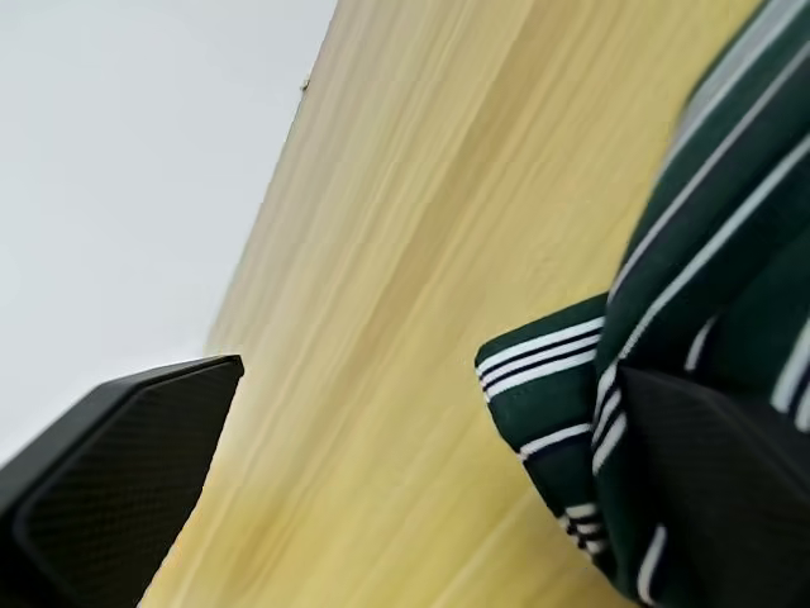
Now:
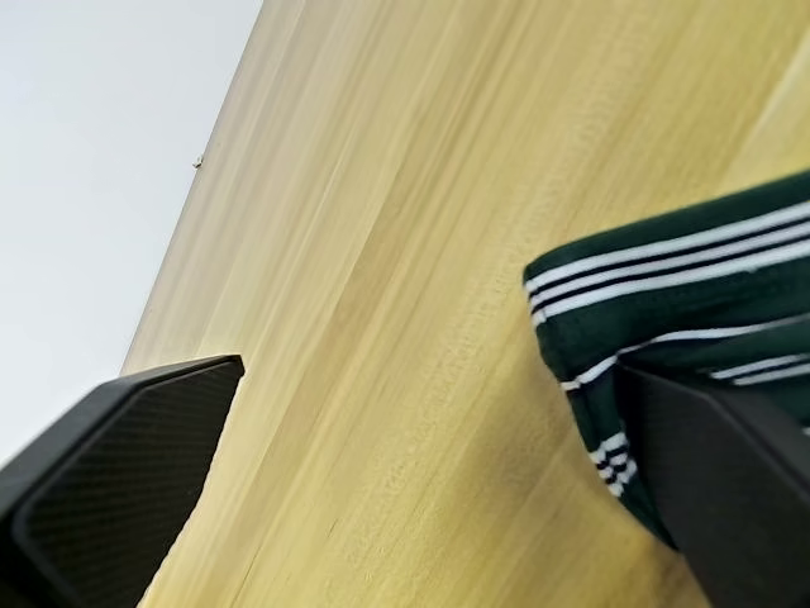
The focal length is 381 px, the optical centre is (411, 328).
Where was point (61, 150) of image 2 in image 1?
[197, 73]
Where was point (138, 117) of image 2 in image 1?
[264, 42]
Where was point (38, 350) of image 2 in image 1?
[171, 264]
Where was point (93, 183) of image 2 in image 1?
[222, 107]
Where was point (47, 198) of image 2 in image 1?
[184, 120]
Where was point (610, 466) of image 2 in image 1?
on the gripper
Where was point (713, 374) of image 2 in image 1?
on the gripper
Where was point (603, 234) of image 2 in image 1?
moved
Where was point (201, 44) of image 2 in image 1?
out of view
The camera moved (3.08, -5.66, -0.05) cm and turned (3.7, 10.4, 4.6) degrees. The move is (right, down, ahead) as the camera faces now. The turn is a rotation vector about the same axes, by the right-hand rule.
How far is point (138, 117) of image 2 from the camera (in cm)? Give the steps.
In image 1: (264, 42)
Lens distortion: small
Corrected for the turn = (264, 42) rotated by (-3.7, -10.4, -4.6) degrees = (163, 70)
Parallax in y = 70 − 117 = -47 px
Pixels from centre = 70 − 328 = -258 px
Depth = (focal length × move down − pixels from centre × move ahead) / parallax = (381 × (-5.66) − (-258) × (-0.05)) / (-47) = (-2156.46 − 12.9) / (-47) = -2169.36 / (-47) = 46.2 cm
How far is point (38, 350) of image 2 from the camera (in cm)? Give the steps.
In image 1: (171, 264)
Lens distortion: small
Corrected for the turn = (171, 264) rotated by (-3.7, -10.4, -4.6) degrees = (59, 307)
Parallax in y = 307 − 350 = -43 px
Pixels from centre = 307 − 328 = -21 px
Depth = (focal length × move down − pixels from centre × move ahead) / parallax = (381 × (-5.66) − (-21) × (-0.05)) / (-43) = (-2156.46 − 1.05) / (-43) = -2157.51 / (-43) = 50.2 cm
